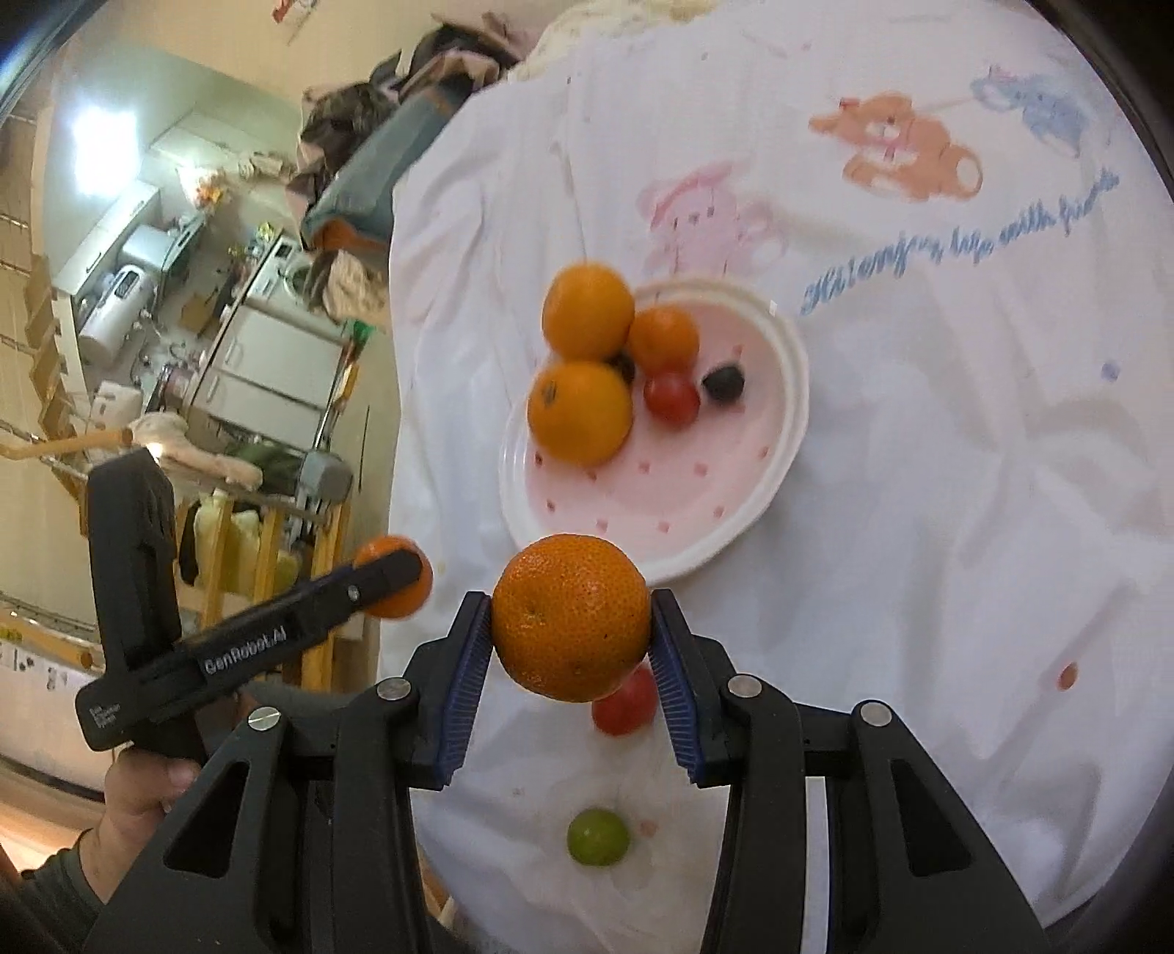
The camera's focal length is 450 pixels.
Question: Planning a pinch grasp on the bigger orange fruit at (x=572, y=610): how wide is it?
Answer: 3.9 centimetres

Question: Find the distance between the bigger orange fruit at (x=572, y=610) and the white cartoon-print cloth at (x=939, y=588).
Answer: 14.5 centimetres

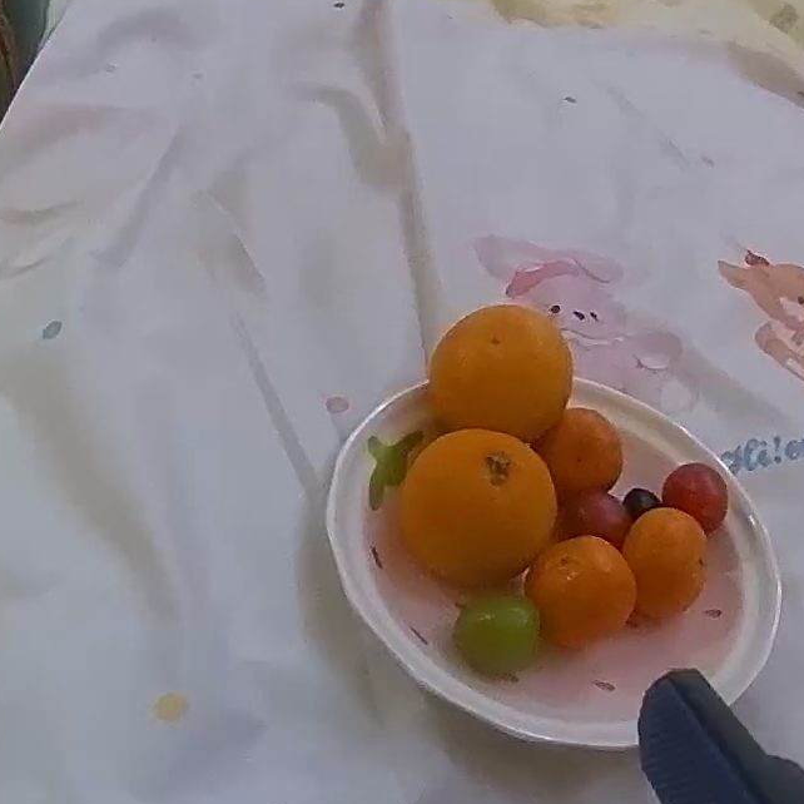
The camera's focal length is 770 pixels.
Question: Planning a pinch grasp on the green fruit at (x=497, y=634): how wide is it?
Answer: 3.2 centimetres

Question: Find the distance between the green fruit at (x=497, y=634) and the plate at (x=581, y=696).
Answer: 4.5 centimetres

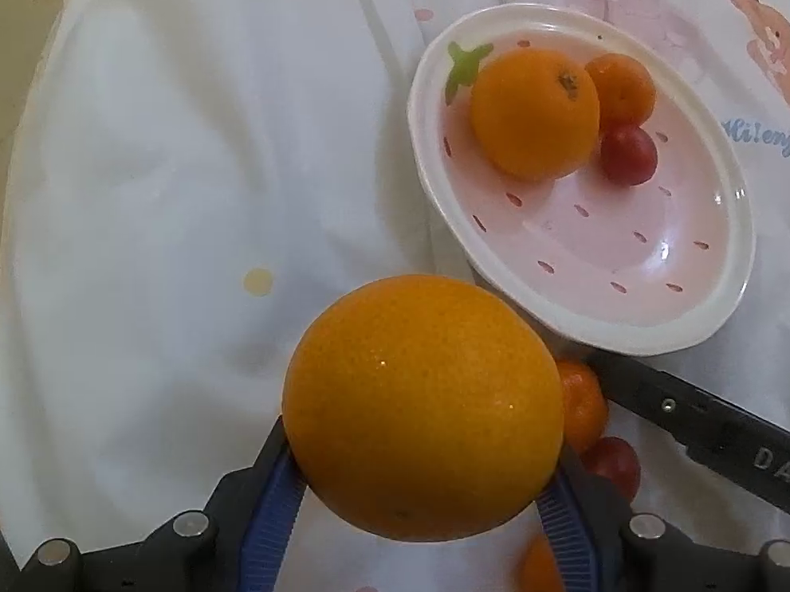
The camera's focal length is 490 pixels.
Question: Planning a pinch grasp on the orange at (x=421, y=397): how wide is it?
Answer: 5.5 centimetres

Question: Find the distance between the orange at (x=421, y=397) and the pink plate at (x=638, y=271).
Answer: 18.9 centimetres

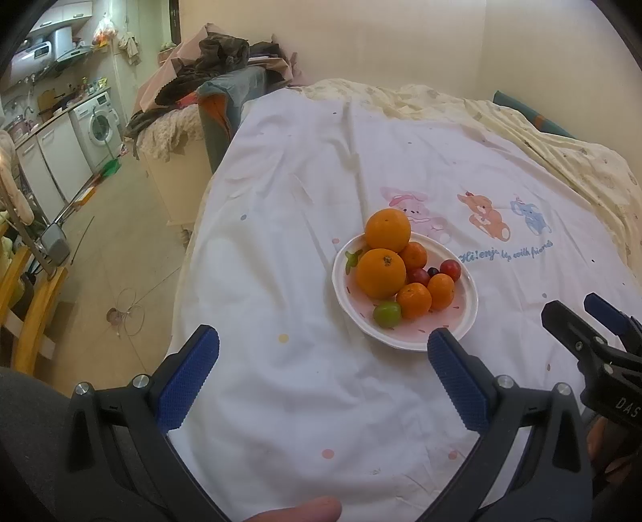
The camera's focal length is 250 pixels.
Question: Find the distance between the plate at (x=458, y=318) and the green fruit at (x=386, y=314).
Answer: 10.1 centimetres

